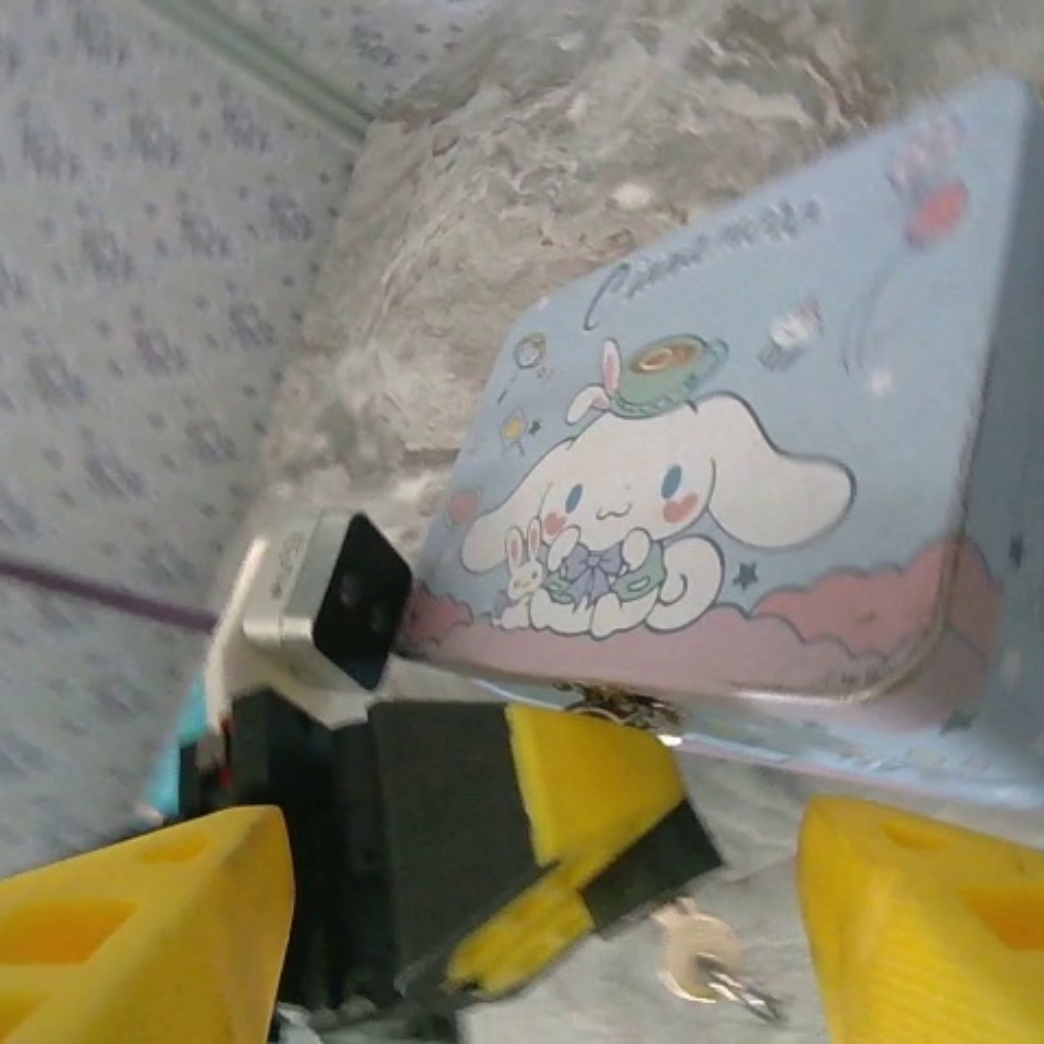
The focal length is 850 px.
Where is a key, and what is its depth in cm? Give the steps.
Pixel: (699, 973)
Endpoints: (676, 994), (740, 952)
Apparent size = √((740 − 676)² + (994 − 952)²) = 77 px
Actual size ≈ 2.2 cm
Distance from the camera = focal length × actual size / apparent size = 850 × 2.2 / 77 = 24.3 cm
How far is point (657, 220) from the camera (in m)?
0.379
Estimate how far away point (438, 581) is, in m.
0.245
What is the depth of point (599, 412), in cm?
21.9
